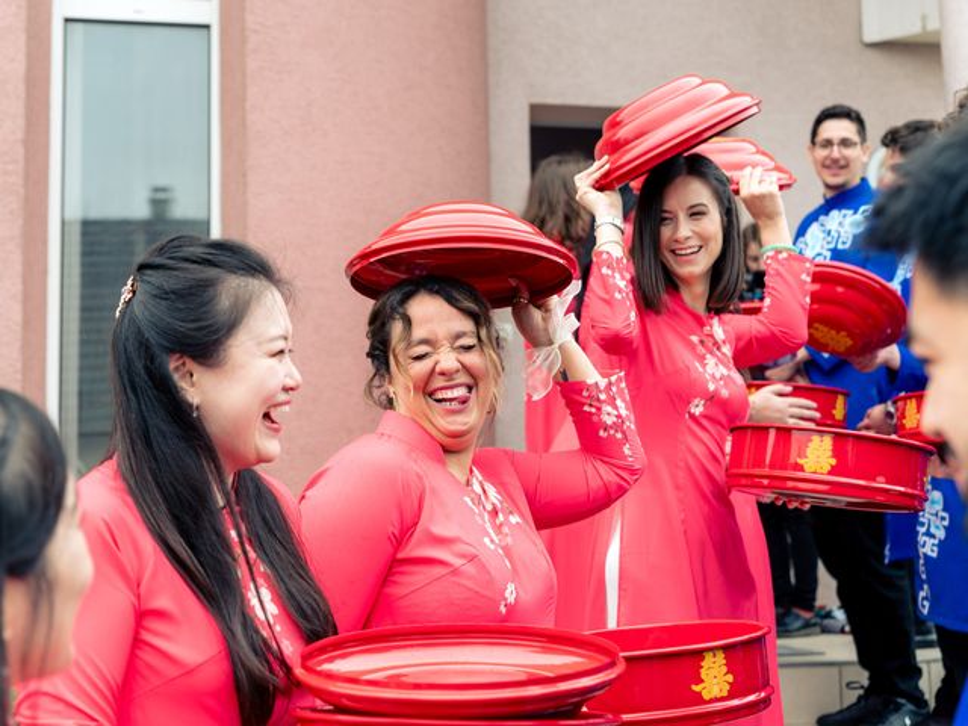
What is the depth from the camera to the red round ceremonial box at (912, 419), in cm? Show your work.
Opposite edges: (918, 391), (935, 447)
Physical size across the line of sight ≈ 15.3 cm
Size in pixels = √((935 - 918)² + (447 - 391)²) = 59 px
Focal length ≈ 1330 px
Depth = focal length × physical size / size in pixels = 1330 × 15.3 / 59 = 344.9 cm
